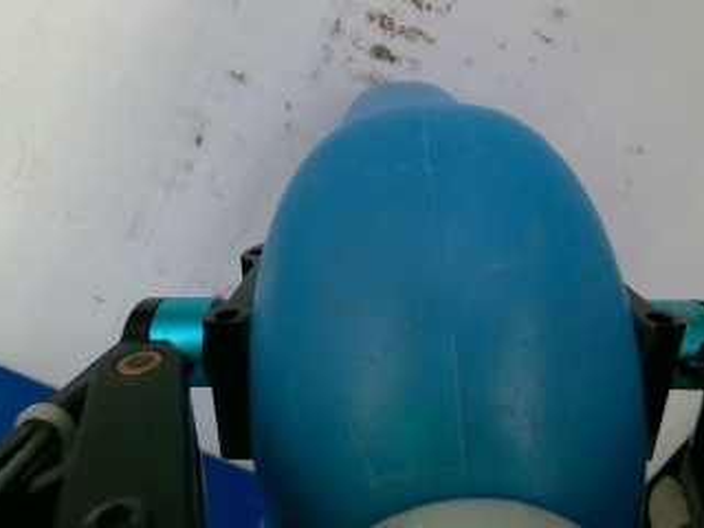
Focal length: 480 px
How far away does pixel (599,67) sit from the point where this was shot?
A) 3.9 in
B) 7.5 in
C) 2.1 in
B
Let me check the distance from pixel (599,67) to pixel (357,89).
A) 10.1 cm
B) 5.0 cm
A
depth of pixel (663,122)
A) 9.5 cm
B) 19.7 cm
B
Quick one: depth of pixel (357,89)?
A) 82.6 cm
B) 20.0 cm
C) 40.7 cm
B
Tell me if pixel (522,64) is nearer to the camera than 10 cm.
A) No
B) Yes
A
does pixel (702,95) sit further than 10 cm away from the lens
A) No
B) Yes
B
